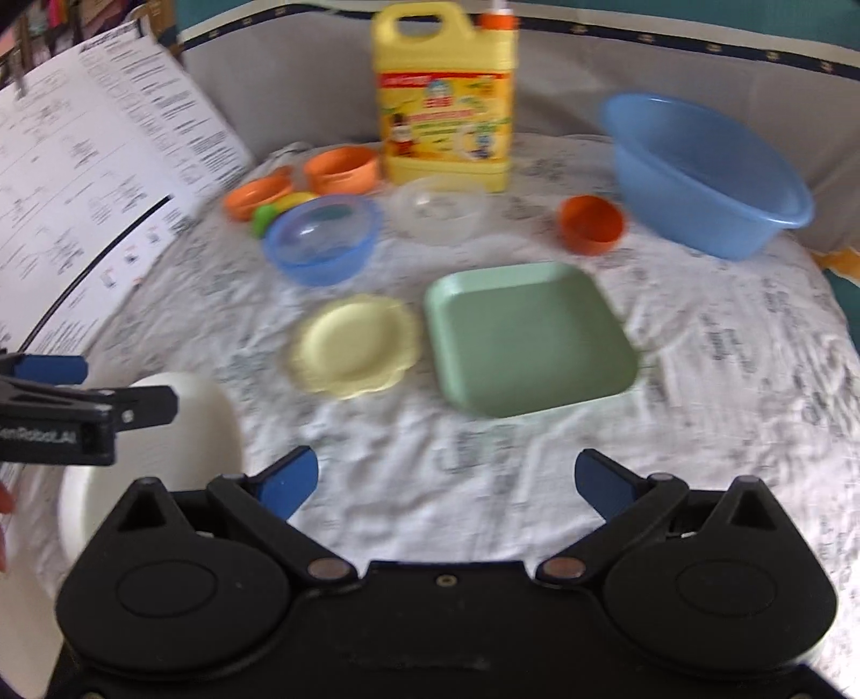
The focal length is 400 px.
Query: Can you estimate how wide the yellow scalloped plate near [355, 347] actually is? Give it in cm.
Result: 10.5
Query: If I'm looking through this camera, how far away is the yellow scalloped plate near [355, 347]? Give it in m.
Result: 0.293
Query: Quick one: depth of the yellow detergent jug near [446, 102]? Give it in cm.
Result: 35.9
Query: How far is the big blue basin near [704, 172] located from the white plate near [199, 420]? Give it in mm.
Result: 654
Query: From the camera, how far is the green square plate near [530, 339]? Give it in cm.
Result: 29.5
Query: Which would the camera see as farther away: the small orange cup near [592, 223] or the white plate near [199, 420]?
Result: small orange cup
